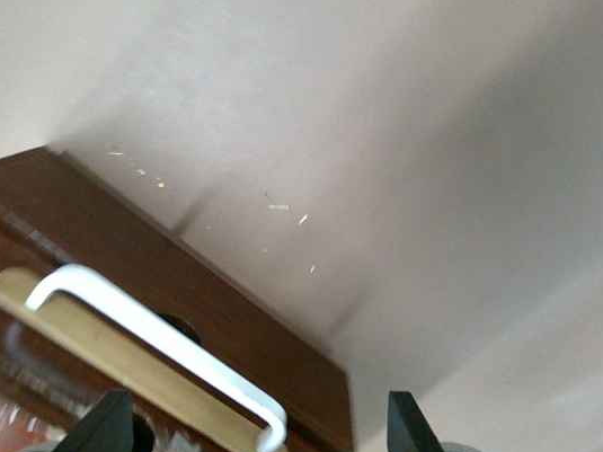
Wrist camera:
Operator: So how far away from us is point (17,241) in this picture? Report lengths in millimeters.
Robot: Depth: 256 mm.
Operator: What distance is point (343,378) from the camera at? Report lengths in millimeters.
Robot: It's about 404 mm away.
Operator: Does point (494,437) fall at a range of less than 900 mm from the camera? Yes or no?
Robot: yes
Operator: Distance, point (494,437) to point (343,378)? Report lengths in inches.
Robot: ~7.4 in
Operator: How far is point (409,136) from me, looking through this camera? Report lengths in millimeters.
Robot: Its depth is about 349 mm.
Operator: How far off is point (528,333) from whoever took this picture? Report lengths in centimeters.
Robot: It's 40.8 cm away.
